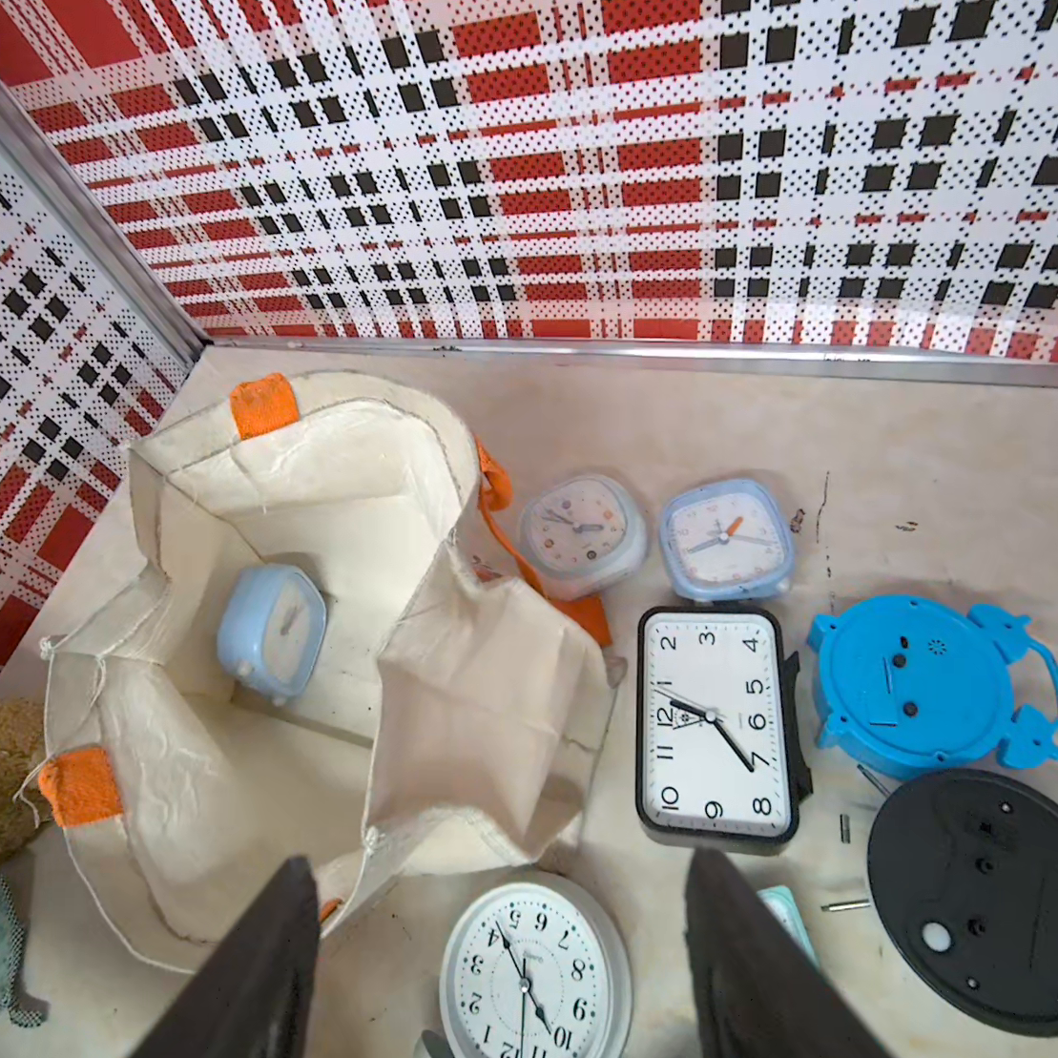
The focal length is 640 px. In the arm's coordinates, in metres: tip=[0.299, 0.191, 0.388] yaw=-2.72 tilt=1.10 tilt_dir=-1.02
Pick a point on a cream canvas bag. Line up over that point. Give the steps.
Cream canvas bag: at (427, 761)
Going straight down, the gripper lands at: (641, 996)
Error right in the picture ≈ -0.083 m
Error up in the picture ≈ 0.084 m
Picture right, in the arm's axes = (cos(yaw), sin(yaw)) = (cos(-2.72), sin(-2.72)) = (-0.912, -0.409)
Picture up, in the arm's axes = (-sin(yaw), cos(yaw)) = (0.409, -0.912)
Move = error right · picture right + error up · picture up = -0.083 · (-0.912, -0.409) + 0.084 · (0.409, -0.912) = (0.110, -0.043) m
New position = tip + move = (0.299, 0.191) + (0.110, -0.043) = (0.409, 0.148) m
Length of the move = √(0.110² + (-0.043)²) = 0.118 m
Lined up before the move (within 0.02 m)? 0.118 ≥ 0.02, so no
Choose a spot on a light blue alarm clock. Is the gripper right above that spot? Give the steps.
Light blue alarm clock: at (268, 637)
Going straight down, the gripper lands at: (641, 996)
Error right in the picture ≈ -0.257 m
Error up in the picture ≈ 0.217 m
Picture right, in the arm's axes = (cos(yaw), sin(yaw)) = (cos(-2.72), sin(-2.72)) = (-0.912, -0.409)
Picture up, in the arm's axes = (-sin(yaw), cos(yaw)) = (0.409, -0.912)
Move = error right · picture right + error up · picture up = -0.257 · (-0.912, -0.409) + 0.217 · (0.409, -0.912) = (0.323, -0.093) m
New position = tip + move = (0.299, 0.191) + (0.323, -0.093) = (0.622, 0.098) m
Length of the move = √(0.323² + (-0.093)²) = 0.336 m
Lined up (within 0.02 m)? 0.336 ≥ 0.02, so no
